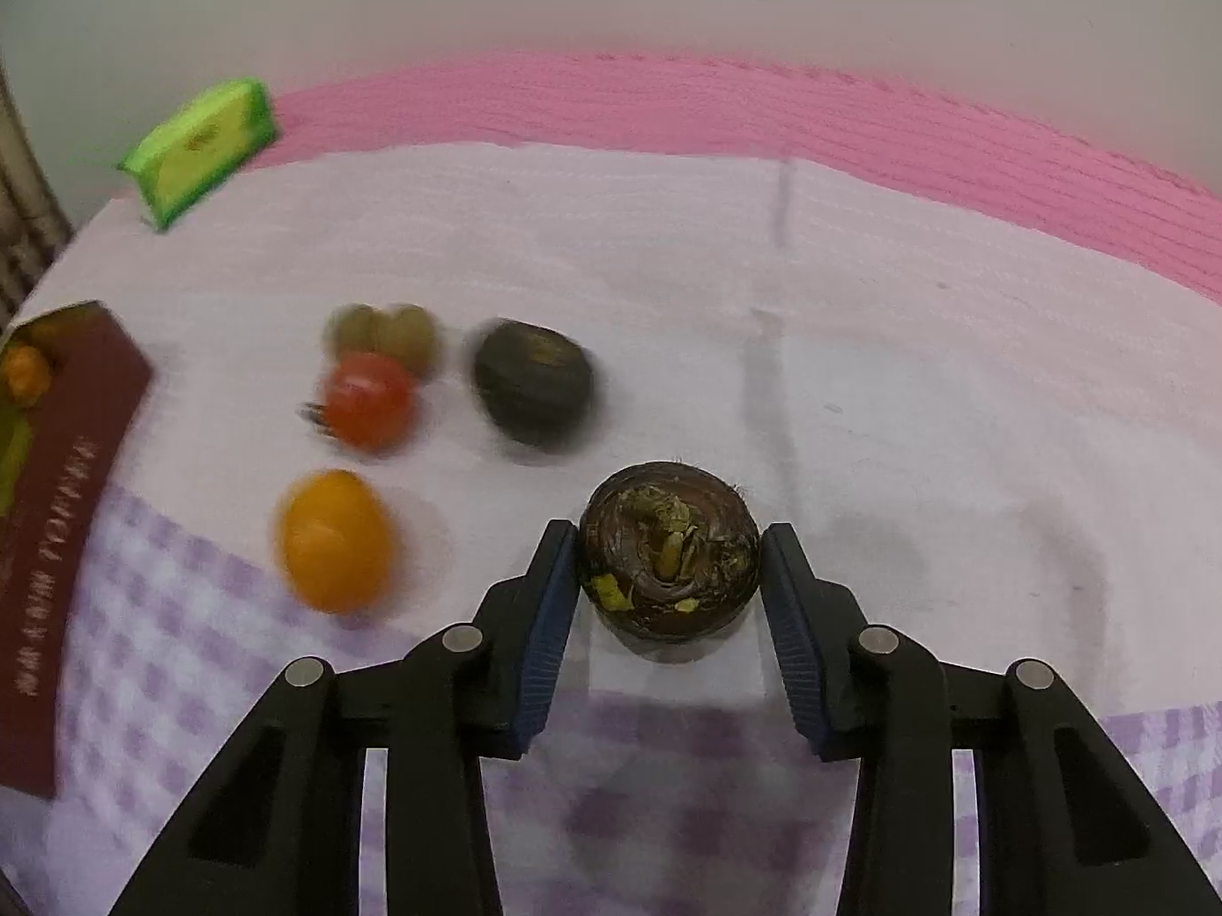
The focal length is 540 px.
> Using screen coordinates where y increases downward, is the dy needed to move a cursor from the dark round fruit at column 667, row 548 to the red tomato at column 368, row 393 positive or negative?
negative
> Sweeping across the image from its right edge, which of the orange at column 335, row 528 or the dark round fruit at column 667, row 548 would the gripper draw level with first?
the dark round fruit
> If you subtract the horizontal image position of the dark round fruit at column 667, row 548 from that of the red tomato at column 368, row 393, measured from the left edge, is the result positive?
no
